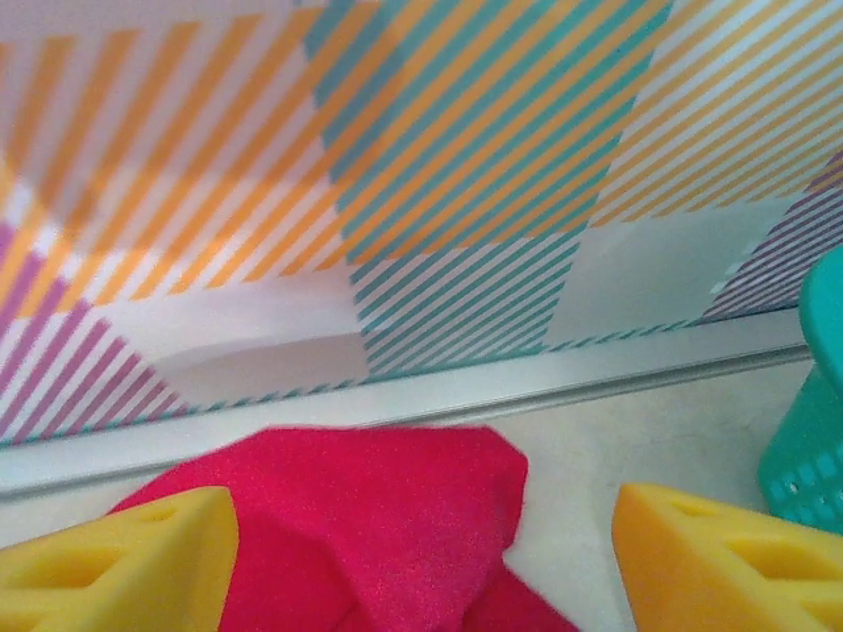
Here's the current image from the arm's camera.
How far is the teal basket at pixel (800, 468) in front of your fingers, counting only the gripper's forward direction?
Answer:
6.8 centimeters.
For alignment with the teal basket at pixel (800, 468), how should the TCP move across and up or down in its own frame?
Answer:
Right 13.1 centimeters, down 5.2 centimeters.
